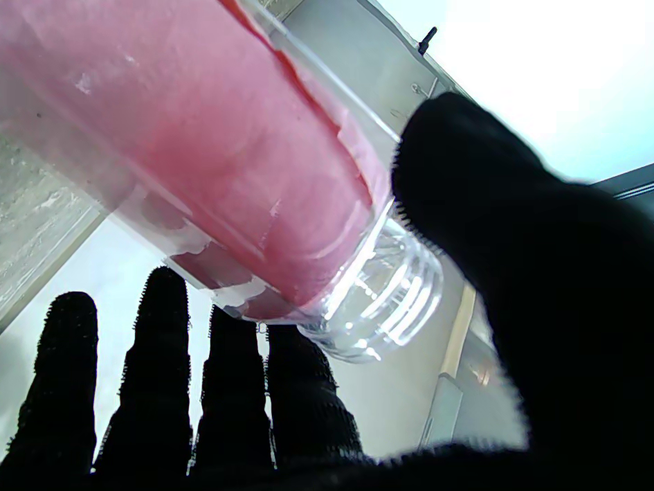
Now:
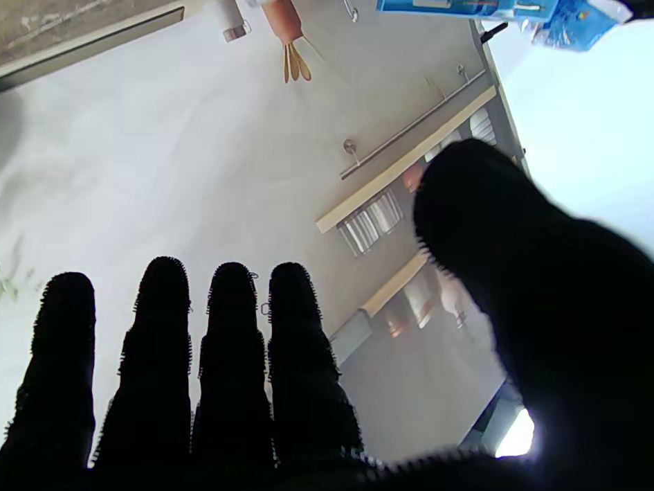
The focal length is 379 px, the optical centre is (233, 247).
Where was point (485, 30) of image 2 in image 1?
[418, 42]
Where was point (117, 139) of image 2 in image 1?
[127, 327]
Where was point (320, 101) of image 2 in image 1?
hidden
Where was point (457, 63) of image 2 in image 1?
[410, 83]
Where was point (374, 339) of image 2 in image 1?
[468, 399]
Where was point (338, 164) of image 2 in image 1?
hidden
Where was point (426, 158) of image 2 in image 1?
hidden
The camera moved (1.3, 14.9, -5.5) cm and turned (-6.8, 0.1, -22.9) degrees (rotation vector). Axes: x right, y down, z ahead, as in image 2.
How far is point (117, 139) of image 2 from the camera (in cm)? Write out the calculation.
In image 1: (127, 327)
Lens distortion: small
Without the rotation = (127, 327) rotated by (6.8, -0.1, 22.9) degrees = (114, 235)
Shift in y = 235 - 139 = 96 px
Pixels from centre = 235 - 247 = -12 px
Depth = (focal length * move down - pixels from centre * move ahead) / shift = (379 * 14.9 - (-12) * (-5.5)) / 96 = (5647.1 - 66) / 96 = 5581.1 / 96 = 58.1 cm
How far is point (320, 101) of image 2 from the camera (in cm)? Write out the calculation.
In image 1: hidden, so can't triangulate
Depth by eye ≈ 74.0 cm
